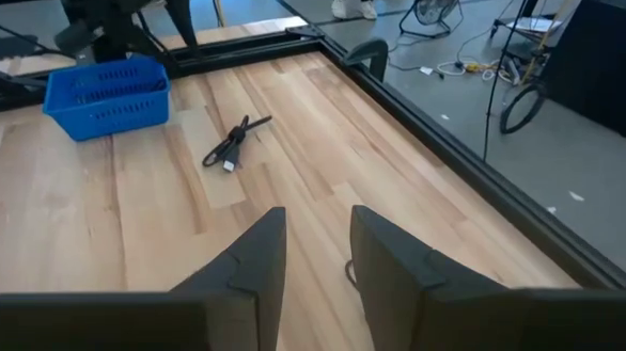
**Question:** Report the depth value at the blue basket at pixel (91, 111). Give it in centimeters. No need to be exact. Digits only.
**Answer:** 43

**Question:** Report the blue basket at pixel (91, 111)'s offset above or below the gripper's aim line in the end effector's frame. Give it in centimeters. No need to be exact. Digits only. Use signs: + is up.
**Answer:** -4

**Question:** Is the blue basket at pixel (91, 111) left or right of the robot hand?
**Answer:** left

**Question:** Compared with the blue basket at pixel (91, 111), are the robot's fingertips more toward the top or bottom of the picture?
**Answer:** bottom

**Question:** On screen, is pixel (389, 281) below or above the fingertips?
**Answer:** below

